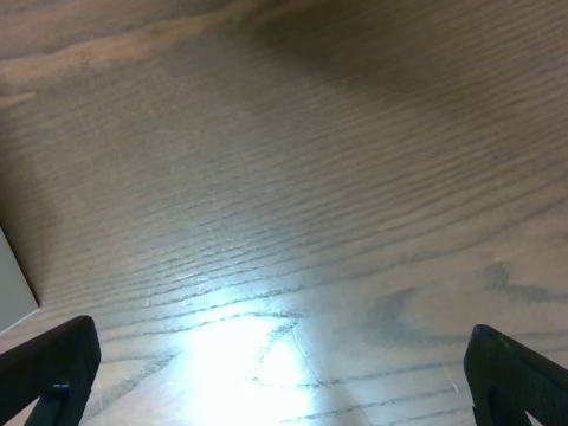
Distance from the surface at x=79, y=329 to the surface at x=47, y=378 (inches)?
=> 0.5
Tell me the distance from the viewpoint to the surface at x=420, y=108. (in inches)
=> 8.9
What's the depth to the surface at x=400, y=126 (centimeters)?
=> 22.9
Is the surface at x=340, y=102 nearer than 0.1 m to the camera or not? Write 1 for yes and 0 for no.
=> 0
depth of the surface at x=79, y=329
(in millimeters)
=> 88
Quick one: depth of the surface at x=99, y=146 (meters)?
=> 0.231
